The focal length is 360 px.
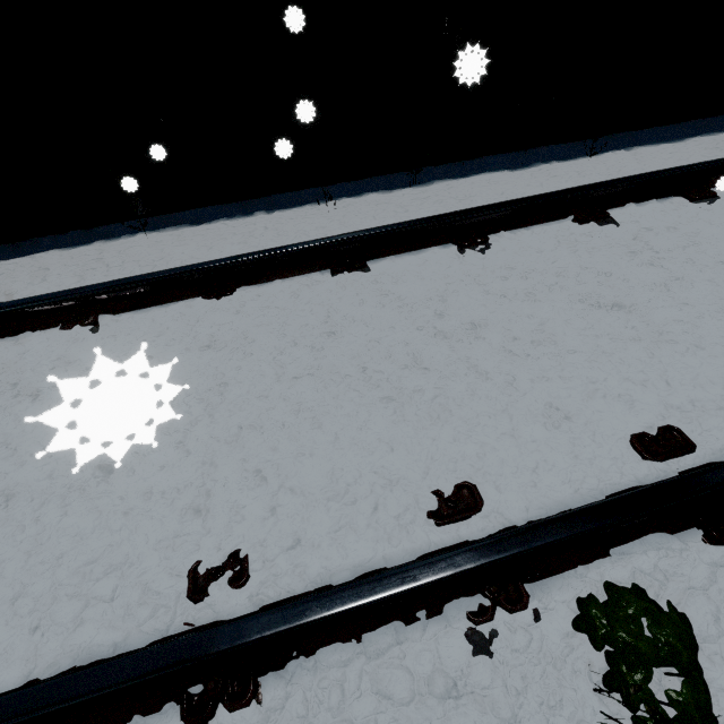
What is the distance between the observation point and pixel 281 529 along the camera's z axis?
1.35 m

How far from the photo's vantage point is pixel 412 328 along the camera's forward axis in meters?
2.09

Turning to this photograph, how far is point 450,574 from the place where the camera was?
41.9 inches

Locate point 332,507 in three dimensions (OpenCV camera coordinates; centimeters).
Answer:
(-12, 57, 142)

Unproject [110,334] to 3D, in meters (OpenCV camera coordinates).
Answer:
(-1.57, -0.17, 2.26)

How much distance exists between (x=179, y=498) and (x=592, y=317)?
2.30 metres

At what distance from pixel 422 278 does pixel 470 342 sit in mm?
654

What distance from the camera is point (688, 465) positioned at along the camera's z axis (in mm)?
1413

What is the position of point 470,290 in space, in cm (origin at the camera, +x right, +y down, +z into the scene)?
(69, -46, 230)

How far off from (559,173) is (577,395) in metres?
2.78

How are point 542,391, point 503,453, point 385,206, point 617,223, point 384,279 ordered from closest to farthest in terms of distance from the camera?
point 503,453 < point 542,391 < point 384,279 < point 617,223 < point 385,206

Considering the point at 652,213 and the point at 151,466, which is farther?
the point at 652,213

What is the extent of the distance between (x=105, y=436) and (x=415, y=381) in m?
1.45

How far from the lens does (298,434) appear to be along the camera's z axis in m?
1.65

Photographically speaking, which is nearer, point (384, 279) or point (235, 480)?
point (235, 480)

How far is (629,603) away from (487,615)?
1.32ft

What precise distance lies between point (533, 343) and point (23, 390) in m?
2.80

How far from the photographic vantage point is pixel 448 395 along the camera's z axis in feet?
5.77

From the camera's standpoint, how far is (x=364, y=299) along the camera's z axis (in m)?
2.31

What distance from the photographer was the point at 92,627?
1191 mm

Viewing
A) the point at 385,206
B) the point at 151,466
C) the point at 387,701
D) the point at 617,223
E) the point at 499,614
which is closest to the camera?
the point at 387,701

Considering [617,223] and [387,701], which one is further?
[617,223]

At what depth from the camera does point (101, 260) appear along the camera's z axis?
2910 mm
